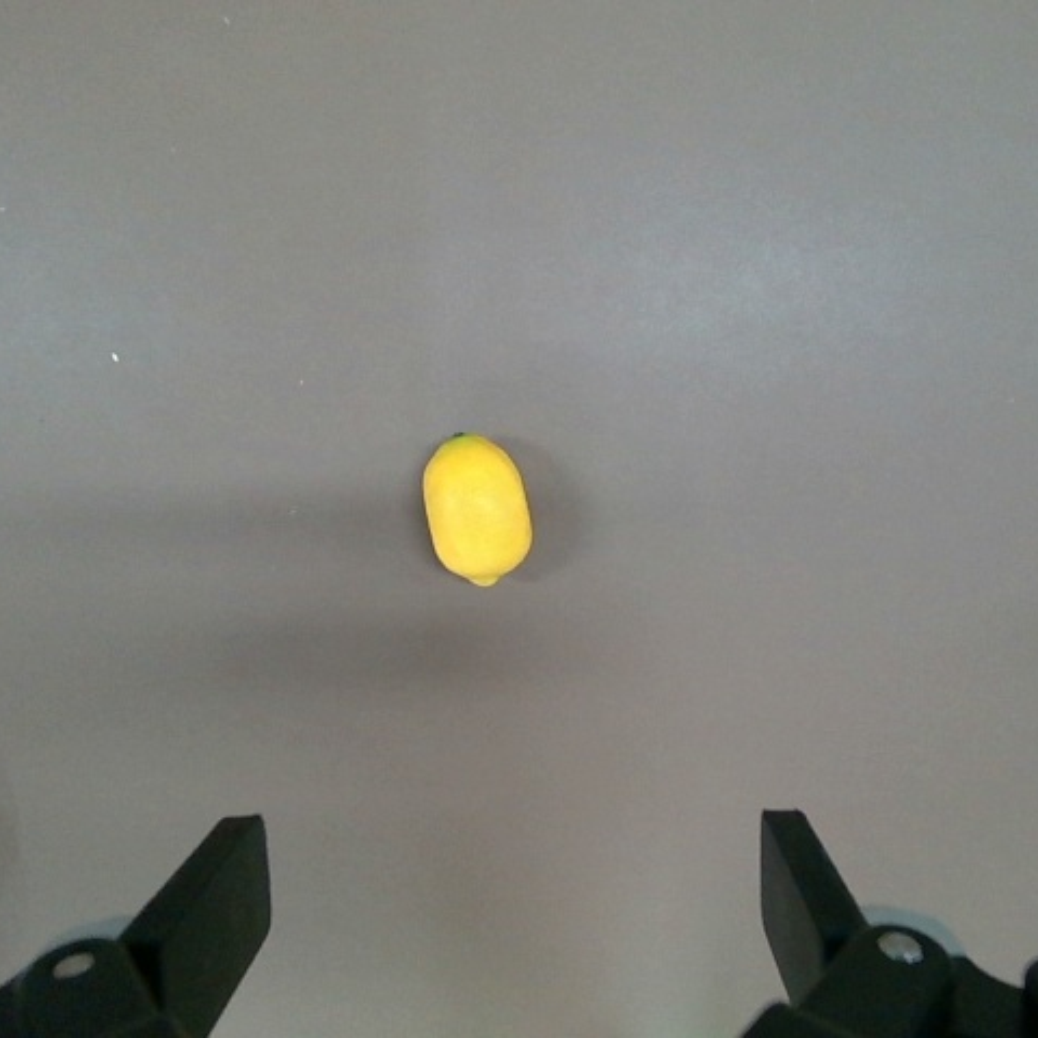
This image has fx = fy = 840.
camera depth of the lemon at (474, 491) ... 48 centimetres
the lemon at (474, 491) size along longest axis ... 9 centimetres
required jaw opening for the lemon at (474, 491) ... 6 centimetres
